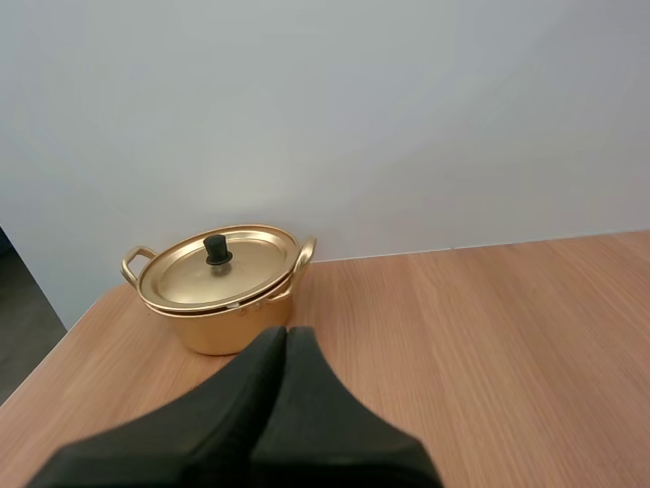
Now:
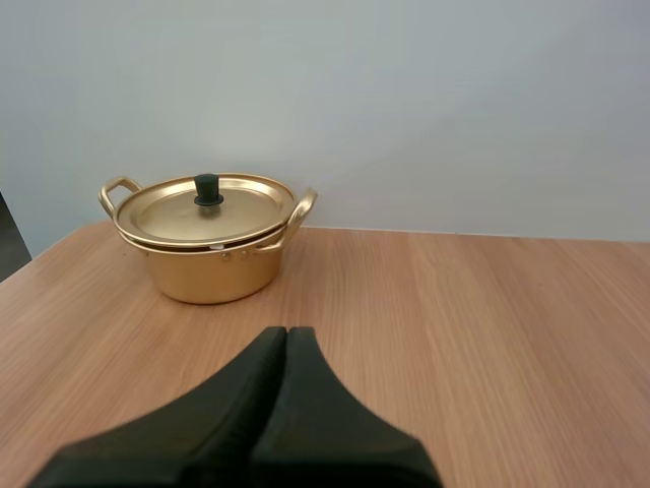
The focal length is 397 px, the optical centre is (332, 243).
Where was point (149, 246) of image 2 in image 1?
[173, 313]
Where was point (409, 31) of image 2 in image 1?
[379, 76]
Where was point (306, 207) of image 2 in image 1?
[308, 255]
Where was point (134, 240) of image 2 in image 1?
[158, 309]
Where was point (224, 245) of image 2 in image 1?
[239, 303]
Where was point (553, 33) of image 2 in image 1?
[510, 59]
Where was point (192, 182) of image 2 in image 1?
[201, 241]
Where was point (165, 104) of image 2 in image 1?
[167, 172]
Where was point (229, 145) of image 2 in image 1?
[230, 200]
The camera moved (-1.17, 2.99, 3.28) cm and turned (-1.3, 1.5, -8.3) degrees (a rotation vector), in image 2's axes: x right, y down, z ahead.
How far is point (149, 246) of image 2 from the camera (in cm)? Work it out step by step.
In image 1: (173, 313)
Lens distortion: small
Corrected for the turn = (173, 313) rotated by (1.3, -1.5, 8.3) degrees = (153, 280)
Disparity in y = 280 - 246 = 34 px
Pixels from centre = 280 - 243 = 37 px
Depth = (focal length * move down - pixels from centre * move ahead) / disparity = (397 * 2.99 - 37 * 3.28) / 34 = (1187.03 - 121.36) / 34 = 1065.67 / 34 = 31.3 cm
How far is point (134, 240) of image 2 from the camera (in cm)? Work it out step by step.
In image 1: (158, 309)
Lens distortion: small
Corrected for the turn = (158, 309) rotated by (1.3, -1.5, 8.3) degrees = (139, 274)
Disparity in y = 274 - 240 = 34 px
Pixels from centre = 274 - 243 = 31 px
Depth = (focal length * move down - pixels from centre * move ahead) / disparity = (397 * 2.99 - 31 * 3.28) / 34 = (1187.03 - 101.68) / 34 = 1085.35 / 34 = 31.9 cm
